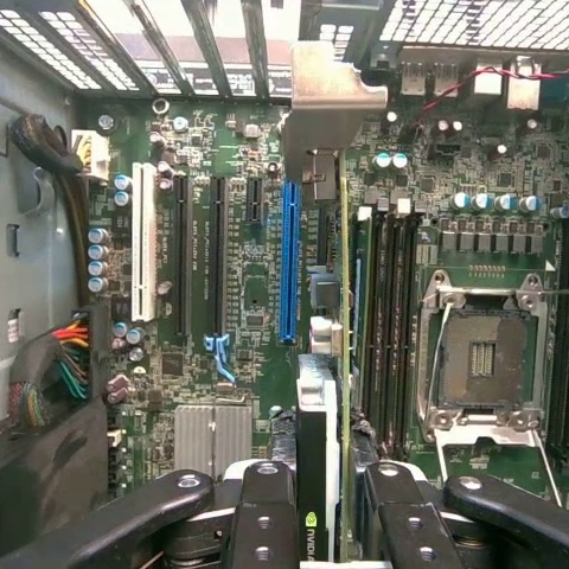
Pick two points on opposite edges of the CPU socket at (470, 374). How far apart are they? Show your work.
Actual size ≈ 7.6 cm
Edge pixels: (419, 373), (543, 377)
Apparent size = √((543 - 419)² + (377 - 373)²) = 124 px
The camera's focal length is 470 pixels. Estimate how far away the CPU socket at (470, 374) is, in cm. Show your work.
Distance = focal length × actual size / apparent size = 470 × 7.6 / 124 = 28.8 cm
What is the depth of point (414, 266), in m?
0.27
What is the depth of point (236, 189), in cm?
26.6
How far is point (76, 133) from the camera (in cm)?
23.8
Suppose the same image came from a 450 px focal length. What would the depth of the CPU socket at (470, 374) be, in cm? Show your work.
Distance = focal length × actual size / apparent size = 450 × 7.6 / 124 = 27.6 cm
